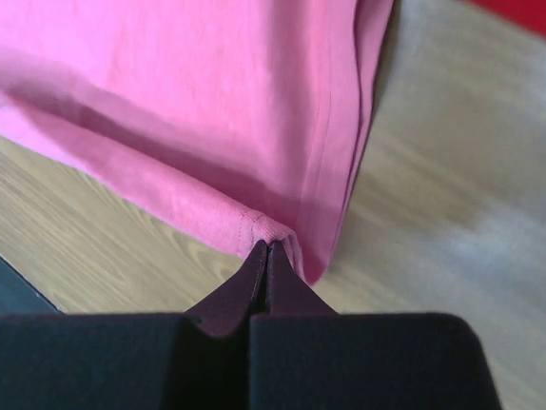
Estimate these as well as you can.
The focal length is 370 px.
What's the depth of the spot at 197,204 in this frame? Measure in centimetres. around 19.8 centimetres
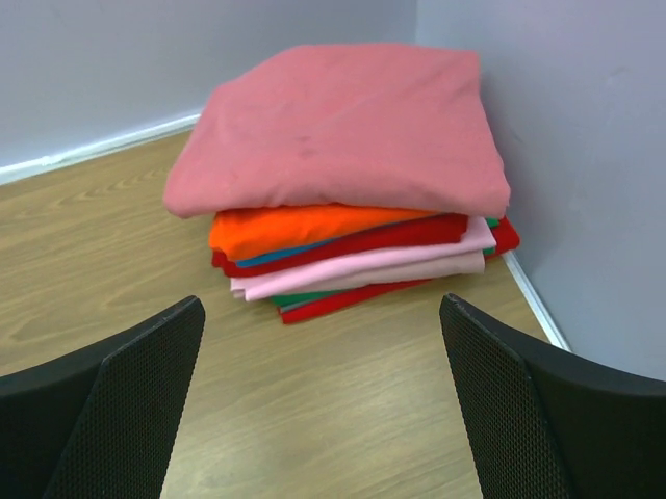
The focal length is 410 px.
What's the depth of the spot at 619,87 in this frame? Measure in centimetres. around 30.7 centimetres
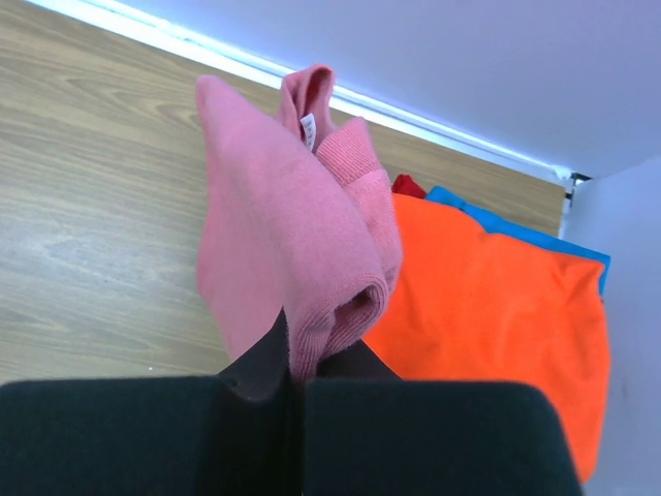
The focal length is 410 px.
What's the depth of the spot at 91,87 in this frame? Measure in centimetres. around 42.0 centimetres
